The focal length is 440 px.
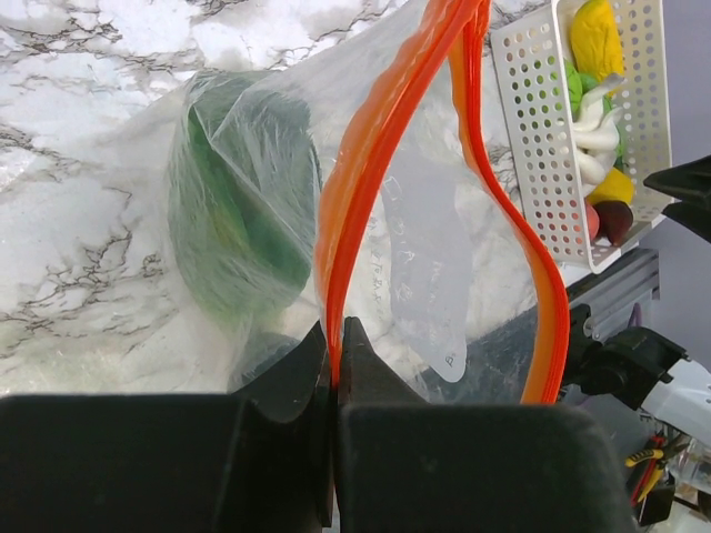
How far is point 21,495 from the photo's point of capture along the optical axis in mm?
29

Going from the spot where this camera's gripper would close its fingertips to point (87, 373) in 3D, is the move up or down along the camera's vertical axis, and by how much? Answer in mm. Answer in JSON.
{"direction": "down", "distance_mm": 52}

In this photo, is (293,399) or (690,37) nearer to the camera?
(293,399)

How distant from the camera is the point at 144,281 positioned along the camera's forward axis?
314mm

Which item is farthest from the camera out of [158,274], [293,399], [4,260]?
[158,274]

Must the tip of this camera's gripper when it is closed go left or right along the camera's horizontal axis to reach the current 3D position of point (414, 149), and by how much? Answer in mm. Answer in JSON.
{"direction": "right", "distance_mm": 63}

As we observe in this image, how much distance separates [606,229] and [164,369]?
494 mm

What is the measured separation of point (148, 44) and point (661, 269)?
809 mm

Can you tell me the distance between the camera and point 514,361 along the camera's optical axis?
55.7 cm

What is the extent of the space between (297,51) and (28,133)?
201 mm

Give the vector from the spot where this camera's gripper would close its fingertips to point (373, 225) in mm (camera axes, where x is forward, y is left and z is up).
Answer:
(268, -21, 63)

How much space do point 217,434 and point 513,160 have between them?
539 millimetres

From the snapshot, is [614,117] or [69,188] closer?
[69,188]

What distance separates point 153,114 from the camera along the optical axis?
303 mm

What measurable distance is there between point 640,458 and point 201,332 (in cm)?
82.2

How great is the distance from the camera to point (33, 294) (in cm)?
27.9

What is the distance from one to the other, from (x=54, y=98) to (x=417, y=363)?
0.384 m

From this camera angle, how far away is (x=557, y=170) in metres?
0.466

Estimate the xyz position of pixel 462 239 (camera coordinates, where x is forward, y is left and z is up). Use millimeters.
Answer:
(488, -117, 37)

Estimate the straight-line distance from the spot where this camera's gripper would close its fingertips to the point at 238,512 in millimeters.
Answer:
110

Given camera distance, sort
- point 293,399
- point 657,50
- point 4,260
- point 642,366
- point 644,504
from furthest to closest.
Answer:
point 644,504, point 657,50, point 642,366, point 4,260, point 293,399

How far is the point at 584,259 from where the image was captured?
1.592ft

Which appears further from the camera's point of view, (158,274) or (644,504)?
(644,504)

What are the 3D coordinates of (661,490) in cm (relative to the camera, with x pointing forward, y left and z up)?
(86.1, -60.6, -43.7)

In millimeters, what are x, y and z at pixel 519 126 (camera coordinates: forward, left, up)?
(484, -180, 163)

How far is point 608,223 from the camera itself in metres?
0.511

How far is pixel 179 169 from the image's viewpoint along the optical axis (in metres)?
0.302
